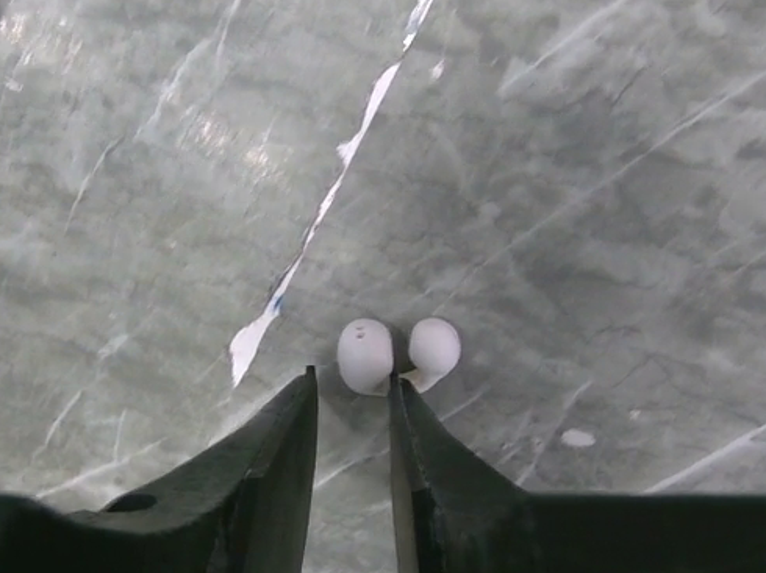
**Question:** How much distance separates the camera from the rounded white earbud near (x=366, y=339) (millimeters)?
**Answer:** 147 mm.

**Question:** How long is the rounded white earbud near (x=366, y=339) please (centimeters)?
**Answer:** 2 cm.

